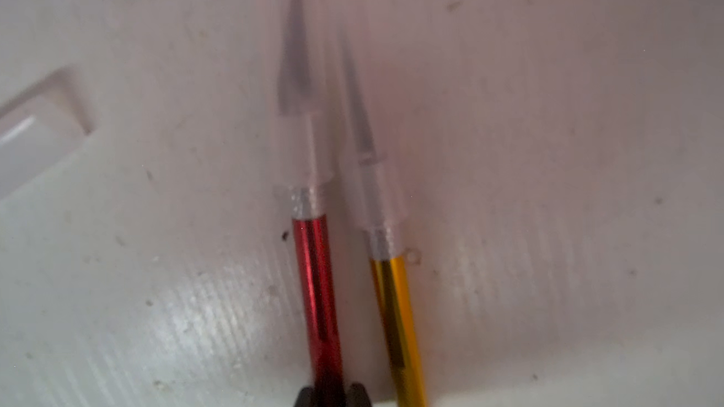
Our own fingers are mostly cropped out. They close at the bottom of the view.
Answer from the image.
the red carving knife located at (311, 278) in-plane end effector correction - 0.2 inches to the left / 1.4 inches up
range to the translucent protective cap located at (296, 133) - 3.1 inches
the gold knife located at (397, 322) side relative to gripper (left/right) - right
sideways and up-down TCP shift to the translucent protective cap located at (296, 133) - 0.4 inches to the left / 2.5 inches up
